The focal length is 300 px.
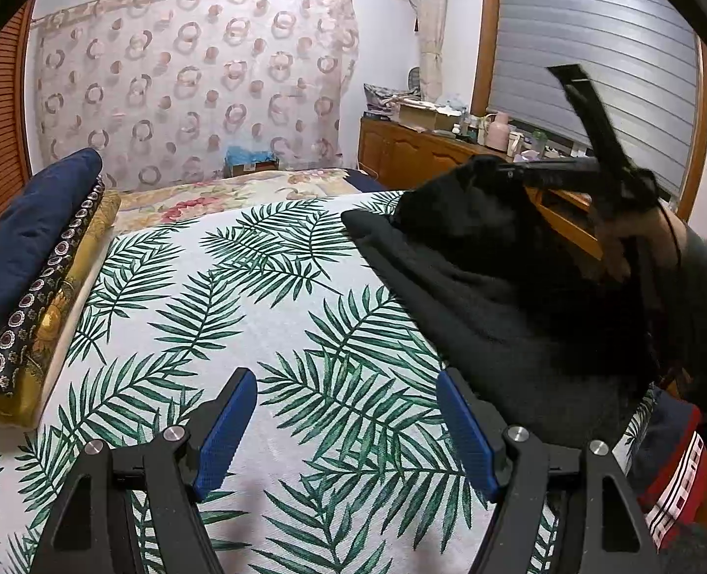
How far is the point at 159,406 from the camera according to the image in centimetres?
15.0

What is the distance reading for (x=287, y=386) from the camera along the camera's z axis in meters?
0.181

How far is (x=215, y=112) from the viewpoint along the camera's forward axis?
159.0cm

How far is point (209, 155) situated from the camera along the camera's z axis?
1733mm

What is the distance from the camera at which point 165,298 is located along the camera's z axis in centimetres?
22.9

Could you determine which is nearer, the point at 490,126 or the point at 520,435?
the point at 520,435

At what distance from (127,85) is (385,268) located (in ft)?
6.728

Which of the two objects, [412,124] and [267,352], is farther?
[412,124]

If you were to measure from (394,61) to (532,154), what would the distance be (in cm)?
142.6

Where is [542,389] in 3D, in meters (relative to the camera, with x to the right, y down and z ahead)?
(0.141, 0.075, 0.187)

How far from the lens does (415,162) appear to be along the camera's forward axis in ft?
5.840

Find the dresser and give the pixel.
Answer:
(417, 150)

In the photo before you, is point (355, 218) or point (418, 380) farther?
point (355, 218)

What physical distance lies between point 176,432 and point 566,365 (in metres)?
0.269

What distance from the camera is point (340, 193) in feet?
4.062

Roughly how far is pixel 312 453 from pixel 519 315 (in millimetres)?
214

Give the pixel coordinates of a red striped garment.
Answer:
(673,487)

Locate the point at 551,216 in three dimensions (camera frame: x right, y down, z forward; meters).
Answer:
(0.878, -0.319, 1.122)

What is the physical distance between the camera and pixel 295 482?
134 millimetres
